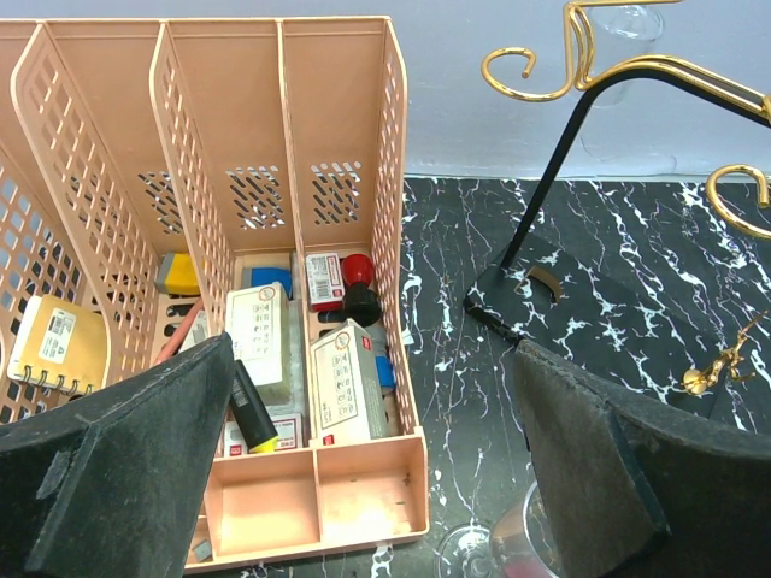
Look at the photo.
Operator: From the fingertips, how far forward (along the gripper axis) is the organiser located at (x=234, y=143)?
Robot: 28.7 cm
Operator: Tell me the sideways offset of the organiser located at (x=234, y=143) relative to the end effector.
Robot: 12.7 cm left
